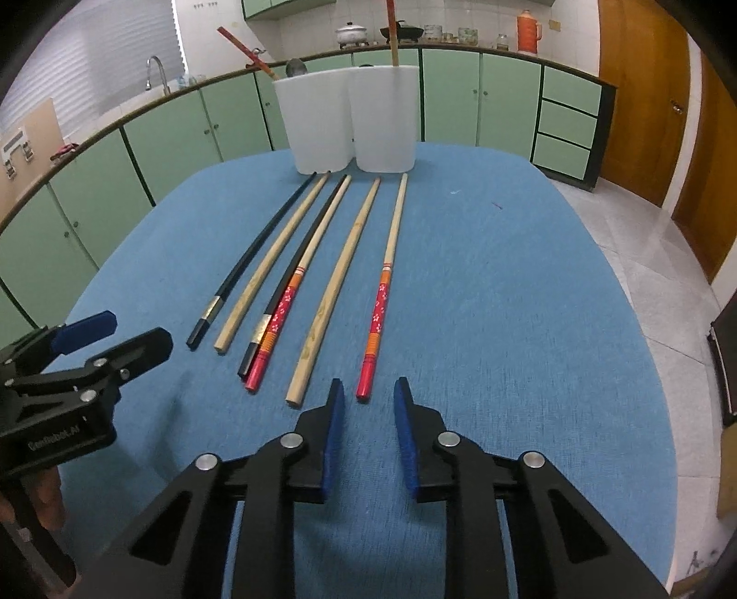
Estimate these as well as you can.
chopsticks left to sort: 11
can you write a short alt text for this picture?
Black, plain and red-patterned chopsticks laid out in front of a robot gripper, with white utensil holders behind them.
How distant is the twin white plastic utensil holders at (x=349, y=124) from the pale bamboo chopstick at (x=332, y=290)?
21.0 centimetres.
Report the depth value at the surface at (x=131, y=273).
22.7 centimetres.
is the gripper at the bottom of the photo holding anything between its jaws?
no, it's empty
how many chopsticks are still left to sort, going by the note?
11 chopsticks
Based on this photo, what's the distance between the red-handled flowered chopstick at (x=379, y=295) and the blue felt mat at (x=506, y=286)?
8.2 centimetres.
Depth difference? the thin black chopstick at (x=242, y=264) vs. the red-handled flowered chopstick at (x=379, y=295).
3.7 centimetres.
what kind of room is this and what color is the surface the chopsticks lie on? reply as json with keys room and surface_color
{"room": "kitchen", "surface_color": "blue"}
